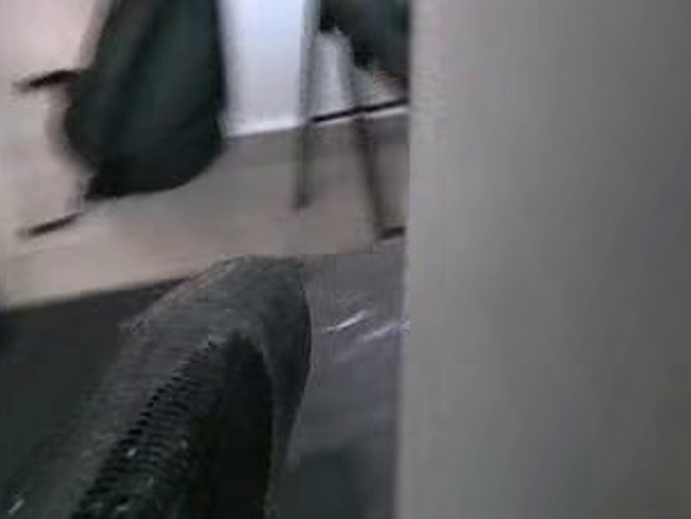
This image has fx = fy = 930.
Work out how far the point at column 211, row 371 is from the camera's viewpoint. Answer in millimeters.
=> approximately 74 mm
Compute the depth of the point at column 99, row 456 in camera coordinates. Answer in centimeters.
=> approximately 6.6 cm
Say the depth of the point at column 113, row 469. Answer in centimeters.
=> approximately 6.5 cm
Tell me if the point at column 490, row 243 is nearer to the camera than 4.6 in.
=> yes
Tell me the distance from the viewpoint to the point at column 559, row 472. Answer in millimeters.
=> approximately 58 mm
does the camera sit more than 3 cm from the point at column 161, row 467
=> yes
